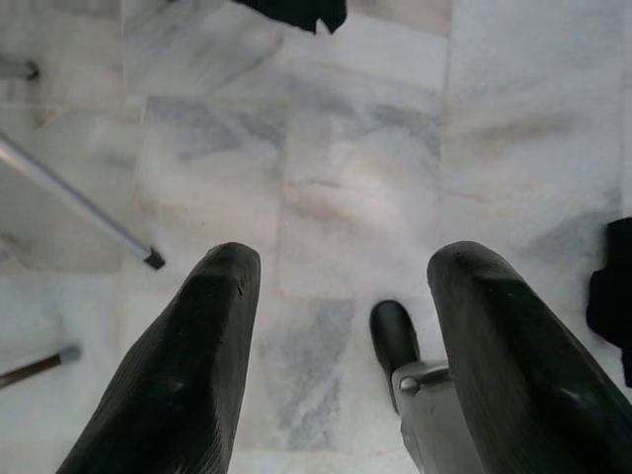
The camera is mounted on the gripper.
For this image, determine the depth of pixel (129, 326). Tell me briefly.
It's roughly 66.2 cm from the lens.
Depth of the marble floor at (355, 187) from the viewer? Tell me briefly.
69.5 cm, roughly.
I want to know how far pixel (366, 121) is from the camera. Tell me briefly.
That's 71.0 cm.
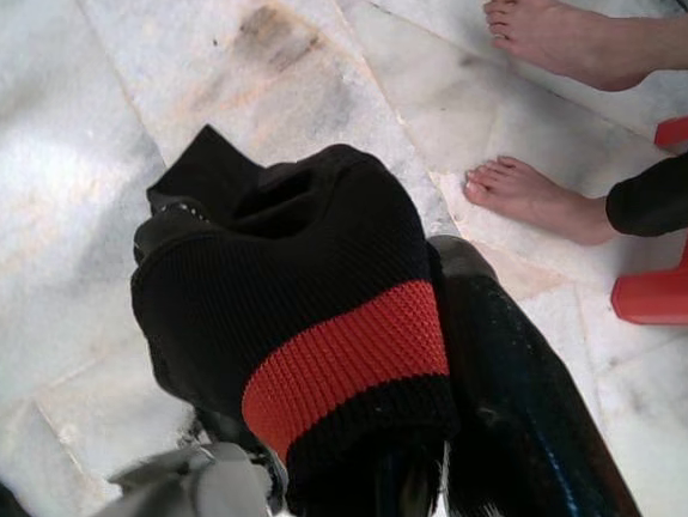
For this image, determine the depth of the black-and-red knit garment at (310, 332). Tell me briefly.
It's roughly 6.1 cm from the lens.
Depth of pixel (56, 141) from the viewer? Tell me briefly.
59.3 cm, roughly.
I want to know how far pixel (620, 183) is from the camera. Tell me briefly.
That's 62.6 cm.
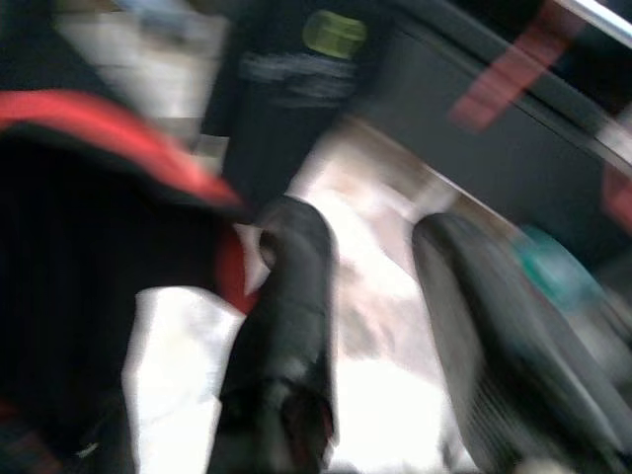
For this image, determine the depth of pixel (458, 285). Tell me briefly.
It's roughly 7.4 cm from the lens.
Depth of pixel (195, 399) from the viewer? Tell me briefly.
77.7 cm, roughly.
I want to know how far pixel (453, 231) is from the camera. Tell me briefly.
That's 7.6 cm.
